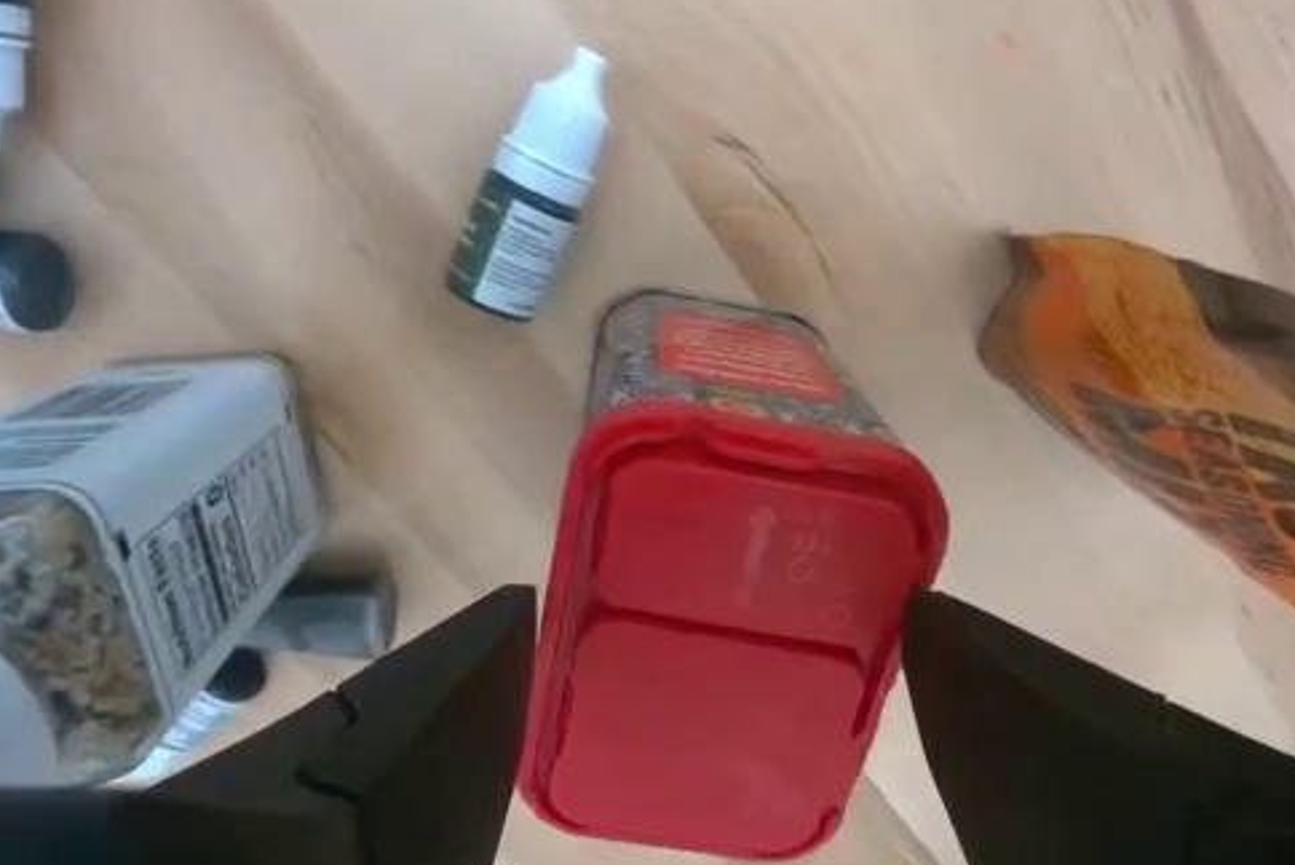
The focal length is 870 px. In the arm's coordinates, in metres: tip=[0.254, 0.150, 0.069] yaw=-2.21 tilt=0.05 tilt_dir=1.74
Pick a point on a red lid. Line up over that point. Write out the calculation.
Red lid: at (731, 627)
Spot straight below the gripper: (739, 608)
Offset right in the image ≈ -0.001 m
Offset up in the image ≈ -0.003 m
Image right, in the arm's axes = (cos(yaw), sin(yaw)) = (cos(-2.21), sin(-2.21)) = (-0.597, -0.803)
Image up, in the arm's axes = (-sin(yaw), cos(yaw)) = (0.803, -0.597)
Move = offset right × image right + offset up × image up = -0.001 × (-0.597, -0.803) + (-0.003) × (0.803, -0.597) = (-0.002, 0.003) m
New position = tip + move = (0.254, 0.150) + (-0.002, 0.003) = (0.252, 0.153) m
Length of the move = √((-0.002)² + 0.003²) = 0.004 m
Lined up to begin with (within 0.02 m)? 0.004 < 0.02, so yes
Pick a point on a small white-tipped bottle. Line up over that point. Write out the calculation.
Small white-tipped bottle: at (531, 199)
Spot straight below the gripper: (739, 608)
Offset right in the image ≈ -0.036 m
Offset up in the image ≈ 0.044 m
Image right, in the arm's axes = (cos(yaw), sin(yaw)) = (cos(-2.21), sin(-2.21)) = (-0.597, -0.803)
Image up, in the arm's axes = (-sin(yaw), cos(yaw)) = (0.803, -0.597)
Move = offset right × image right + offset up × image up = -0.036 × (-0.597, -0.803) + 0.044 × (0.803, -0.597) = (0.057, 0.003) m
New position = tip + move = (0.254, 0.150) + (0.057, 0.003) = (0.311, 0.153) m
Length of the move = √(0.057² + 0.003²) = 0.057 m
Lined up to begin with (within 0.02 m)? 0.057 ≥ 0.02, so no
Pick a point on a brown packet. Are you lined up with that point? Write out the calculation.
Brown packet: at (1253, 520)
Spot straight below the gripper: (739, 608)
Offset right in the image ≈ 0.067 m
Offset up in the image ≈ 0.010 m
Image right, in the arm's axes = (cos(yaw), sin(yaw)) = (cos(-2.21), sin(-2.21)) = (-0.597, -0.803)
Image up, in the arm's axes = (-sin(yaw), cos(yaw)) = (0.803, -0.597)
Move = offset right × image right + offset up × image up = 0.067 × (-0.597, -0.803) + 0.010 × (0.803, -0.597) = (-0.032, -0.060) m
New position = tip + move = (0.254, 0.150) + (-0.032, -0.060) = (0.222, 0.090) m
Length of the move = √((-0.032)² + (-0.060)²) = 0.068 m
Lined up (within 0.02 m)? 0.068 ≥ 0.02, so no
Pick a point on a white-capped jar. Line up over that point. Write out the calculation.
White-capped jar: at (49, 574)
Spot straight below the gripper: (739, 608)
Offset right in the image ≈ -0.089 m
Offset up in the image ≈ 0.004 m
Image right, in the arm's axes = (cos(yaw), sin(yaw)) = (cos(-2.21), sin(-2.21)) = (-0.597, -0.803)
Image up, in the arm's axes = (-sin(yaw), cos(yaw)) = (0.803, -0.597)
Move = offset right × image right + offset up × image up = -0.089 × (-0.597, -0.803) + 0.004 × (0.803, -0.597) = (0.056, 0.069) m
New position = tip + move = (0.254, 0.150) + (0.056, 0.069) = (0.310, 0.219) m
Length of the move = √(0.056² + 0.069²) = 0.089 m
Lined up to begin with (within 0.02 m)? 0.089 ≥ 0.02, so no
